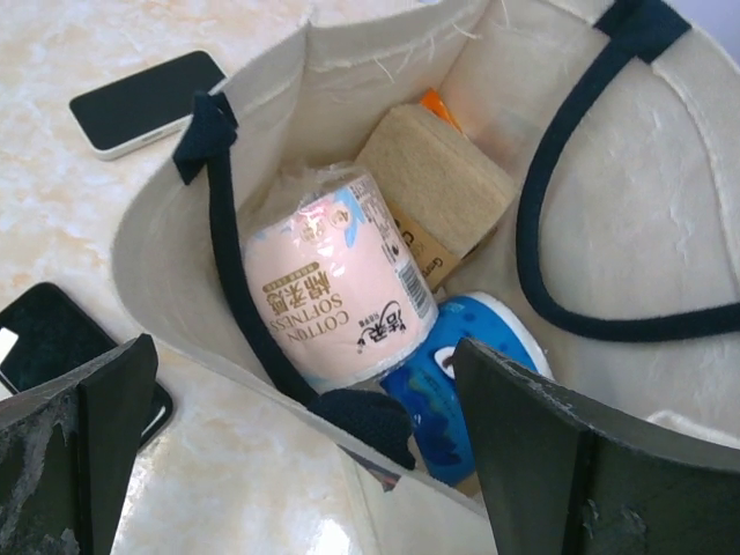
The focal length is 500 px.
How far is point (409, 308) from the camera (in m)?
0.293
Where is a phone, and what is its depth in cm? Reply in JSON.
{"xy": [135, 110], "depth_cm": 46.6}
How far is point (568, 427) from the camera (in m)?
0.085
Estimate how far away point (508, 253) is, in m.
0.362
